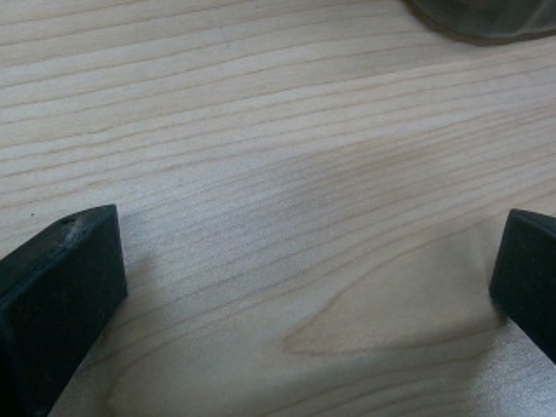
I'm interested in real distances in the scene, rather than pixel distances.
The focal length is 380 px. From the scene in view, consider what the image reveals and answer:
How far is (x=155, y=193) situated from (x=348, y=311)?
2.46 inches

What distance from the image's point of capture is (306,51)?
13.2 centimetres

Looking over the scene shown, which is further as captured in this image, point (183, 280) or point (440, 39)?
point (440, 39)

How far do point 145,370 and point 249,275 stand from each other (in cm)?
3.4

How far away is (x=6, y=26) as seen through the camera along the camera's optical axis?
0.135 metres

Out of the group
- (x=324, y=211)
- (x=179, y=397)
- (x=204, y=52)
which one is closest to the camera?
(x=179, y=397)

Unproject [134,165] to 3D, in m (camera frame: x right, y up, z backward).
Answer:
(-0.043, 0.013, -0.112)

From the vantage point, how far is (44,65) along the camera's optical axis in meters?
0.128

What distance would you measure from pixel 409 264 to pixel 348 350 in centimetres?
2.8

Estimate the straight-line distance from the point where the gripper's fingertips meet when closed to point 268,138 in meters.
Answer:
0.031

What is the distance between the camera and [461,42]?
5.32 inches

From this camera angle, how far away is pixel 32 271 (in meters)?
0.060

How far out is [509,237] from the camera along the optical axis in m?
0.081

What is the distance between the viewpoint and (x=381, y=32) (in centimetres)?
13.7

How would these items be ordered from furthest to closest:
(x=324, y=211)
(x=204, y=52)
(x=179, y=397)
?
(x=204, y=52) → (x=324, y=211) → (x=179, y=397)

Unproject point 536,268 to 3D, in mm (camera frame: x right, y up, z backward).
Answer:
(50, -12, -74)

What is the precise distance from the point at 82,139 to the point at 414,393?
0.380ft

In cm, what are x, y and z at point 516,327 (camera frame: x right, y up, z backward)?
(6.0, -3.0, -9.4)

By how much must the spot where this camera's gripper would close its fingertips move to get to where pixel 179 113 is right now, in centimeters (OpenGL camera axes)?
(-3.9, 3.8, -0.7)

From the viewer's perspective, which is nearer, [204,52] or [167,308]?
[167,308]

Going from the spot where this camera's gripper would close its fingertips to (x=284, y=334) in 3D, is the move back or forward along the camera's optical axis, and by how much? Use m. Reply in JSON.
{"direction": "back", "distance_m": 0.021}

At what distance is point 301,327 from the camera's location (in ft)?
0.307

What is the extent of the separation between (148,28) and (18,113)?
0.053m

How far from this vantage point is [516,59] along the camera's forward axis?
13.2cm

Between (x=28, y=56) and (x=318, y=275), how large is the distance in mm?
125

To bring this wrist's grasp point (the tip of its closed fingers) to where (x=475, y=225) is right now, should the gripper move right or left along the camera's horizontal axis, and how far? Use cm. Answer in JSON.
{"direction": "right", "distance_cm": 4.7}
